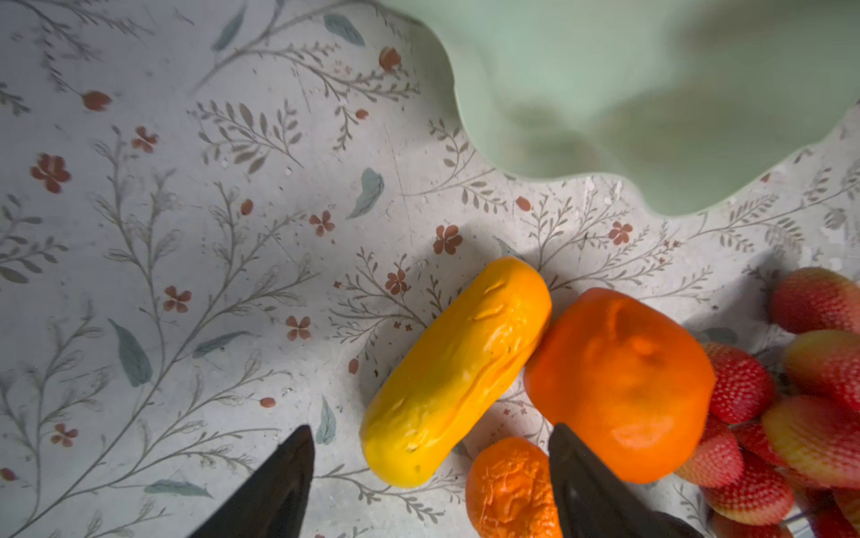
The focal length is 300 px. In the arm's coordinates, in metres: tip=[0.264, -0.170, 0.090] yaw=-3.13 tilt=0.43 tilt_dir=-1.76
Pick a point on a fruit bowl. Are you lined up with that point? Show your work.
Fruit bowl: pixel (676, 94)
Going straight down, the gripper lands at: (419, 389)
Error right in the image ≈ 0.142 m
Error up in the image ≈ 0.135 m
Image right, in the arm's axes = (cos(yaw), sin(yaw)) = (cos(-3.13), sin(-3.13)) = (-1.000, -0.012)
Image up, in the arm's axes = (-sin(yaw), cos(yaw)) = (0.012, -1.000)
Move = error right × image right + error up × image up = 0.142 × (-1.000, -0.012) + 0.135 × (0.012, -1.000) = (-0.140, -0.137) m
Goal = tip + move = (0.264, -0.170) + (-0.140, -0.137) = (0.124, -0.307) m
Distance to move = √((-0.140)² + (-0.137)²) = 0.196 m
Lined up (within 0.02 m)? 0.196 ≥ 0.02, so no
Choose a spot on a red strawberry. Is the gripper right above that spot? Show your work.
Red strawberry: pixel (712, 467)
Going straight down, the gripper lands at: (419, 389)
Error right in the image ≈ 0.155 m
Error up in the image ≈ -0.051 m
Image right, in the arm's axes = (cos(yaw), sin(yaw)) = (cos(-3.13), sin(-3.13)) = (-1.000, -0.012)
Image up, in the arm's axes = (-sin(yaw), cos(yaw)) = (0.012, -1.000)
Move = error right × image right + error up × image up = 0.155 × (-1.000, -0.012) + (-0.051) × (0.012, -1.000) = (-0.156, 0.049) m
Goal = tip + move = (0.264, -0.170) + (-0.156, 0.049) = (0.108, -0.121) m
Distance to move = √((-0.156)² + 0.049²) = 0.164 m
Lined up (within 0.02 m)? 0.164 ≥ 0.02, so no
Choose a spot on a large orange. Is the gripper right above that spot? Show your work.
Large orange: pixel (619, 372)
Going straight down, the gripper lands at: (419, 389)
Error right in the image ≈ 0.078 m
Error up in the image ≈ 0.011 m
Image right, in the arm's axes = (cos(yaw), sin(yaw)) = (cos(-3.13), sin(-3.13)) = (-1.000, -0.012)
Image up, in the arm's axes = (-sin(yaw), cos(yaw)) = (0.012, -1.000)
Move = error right × image right + error up × image up = 0.078 × (-1.000, -0.012) + 0.011 × (0.012, -1.000) = (-0.078, -0.012) m
Goal = tip + move = (0.264, -0.170) + (-0.078, -0.012) = (0.186, -0.182) m
Distance to move = √((-0.078)² + (-0.012)²) = 0.079 m
Lined up (within 0.02 m)? 0.079 ≥ 0.02, so no
